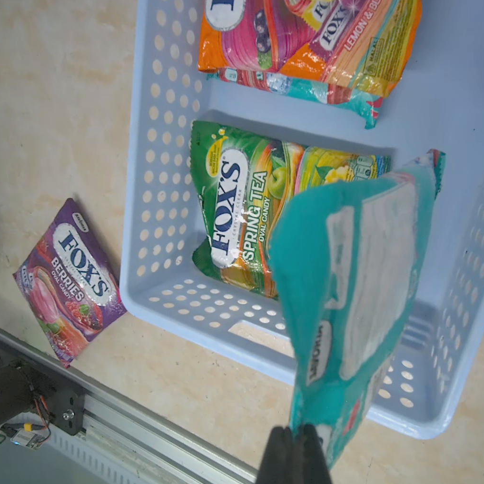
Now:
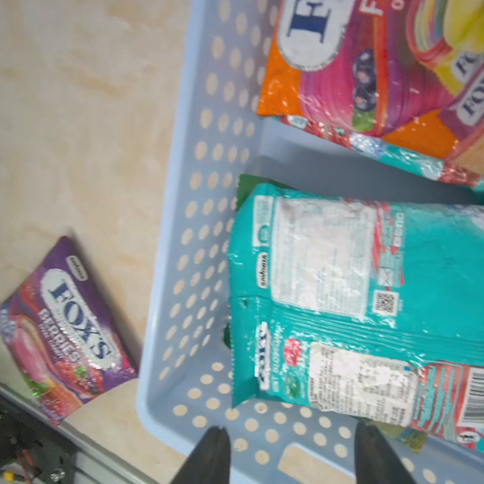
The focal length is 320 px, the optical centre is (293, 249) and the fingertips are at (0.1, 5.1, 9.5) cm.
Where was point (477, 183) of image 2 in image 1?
[350, 98]
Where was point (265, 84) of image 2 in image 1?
[200, 46]
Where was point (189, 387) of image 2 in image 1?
[164, 289]
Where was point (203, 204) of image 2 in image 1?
[160, 154]
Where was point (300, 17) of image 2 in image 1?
out of view
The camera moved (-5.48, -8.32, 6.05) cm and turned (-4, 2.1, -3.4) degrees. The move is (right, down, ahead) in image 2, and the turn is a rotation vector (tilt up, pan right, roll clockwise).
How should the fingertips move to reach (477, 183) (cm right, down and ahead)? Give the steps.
In image 1: (350, 98)
Lens distortion: small
With the camera's turn undone = (350, 98) rotated by (4, -2.1, 3.4) degrees = (350, 74)
Shift in x = 350 - 477 = -127 px
Pixels from centre = 350 - 293 = 57 px
Depth = (focal length * move right - pixels from centre * move ahead) / shift = (320 * (-5.48) - 57 * 6.05) / (-127) = (-1753.6 - 344.85) / (-127) = -2098.45 / (-127) = 16.5 cm
Right of the camera ~ 9.5 cm
Down from the camera ~ -3.2 cm
From the fingertips = (right, down, depth) - fingertips = (9.5, -3.2, 16.5) - (0.1, 5.1, 9.5) = (9.4, -8.3, 7.0) cm
Would the fingertips close on that exact spot? no
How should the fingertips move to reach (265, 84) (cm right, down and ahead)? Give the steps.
In image 1: (200, 46)
Lens distortion: small, but non-square pixels can throw off triangulation
Depth ~ 16.9 cm
Right of the camera ~ -1.5 cm
Down from the camera ~ -8.1 cm
From the fingertips = (right, down, depth) - fingertips = (-1.5, -8.1, 16.9) - (0.1, 5.1, 9.5) = (-1.6, -13.2, 7.4) cm
Would the fingertips close on that exact spot? no
